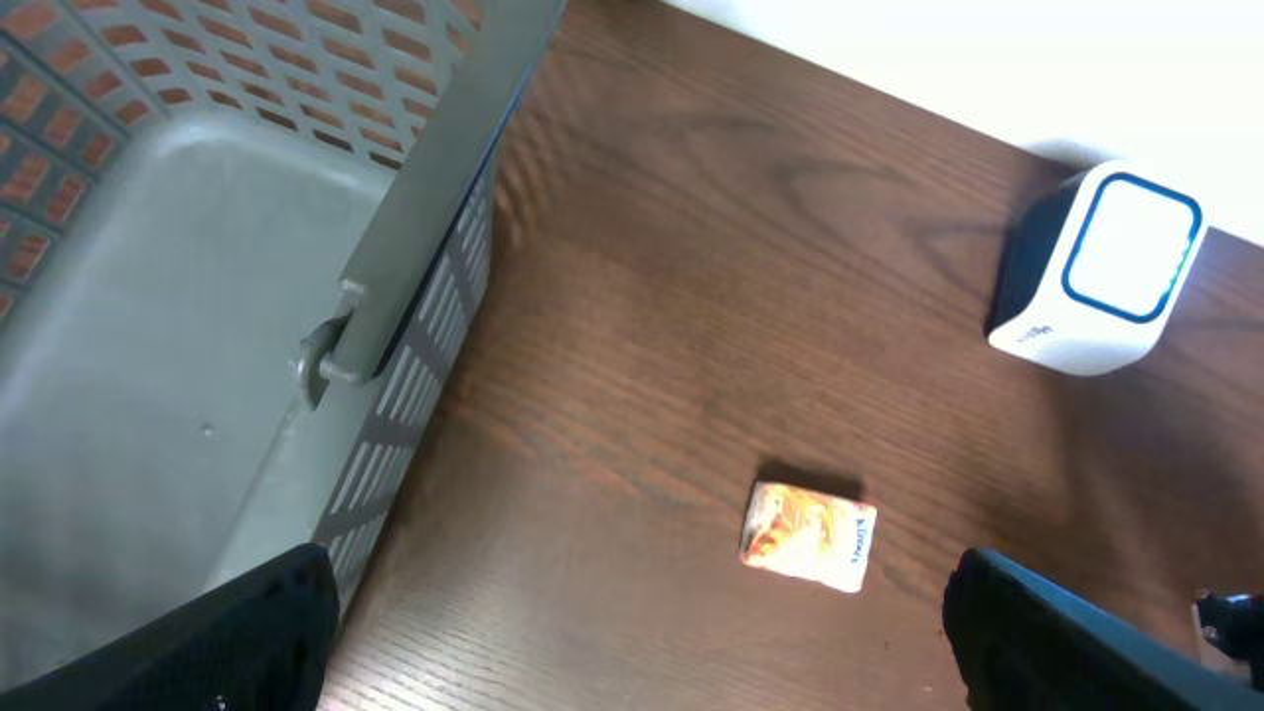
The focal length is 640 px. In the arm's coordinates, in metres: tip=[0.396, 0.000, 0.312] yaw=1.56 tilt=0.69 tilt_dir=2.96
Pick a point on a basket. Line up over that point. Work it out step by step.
Basket: pixel (247, 174)
Where the gripper would land: (561, 521)
Offset right in the image ~ -0.208 m
Offset up in the image ~ 0.213 m
Image right, in the arm's axes = (cos(yaw), sin(yaw)) = (cos(1.56), sin(1.56)) = (0.011, 1.000)
Image up, in the arm's axes = (-sin(yaw), cos(yaw)) = (-1.000, 0.011)
Move = offset right * image right + offset up * image up = -0.208 * (0.011, 1.000) + 0.213 * (-1.000, 0.011) = (-0.215, -0.206) m
New position = tip + move = (0.396, 0.000) + (-0.215, -0.206) = (0.181, -0.206) m
Distance to move = sqrt((-0.215)**2 + (-0.206)**2) = 0.298 m
Lined up before the move (within 0.02 m)? 0.298 >= 0.02, so no
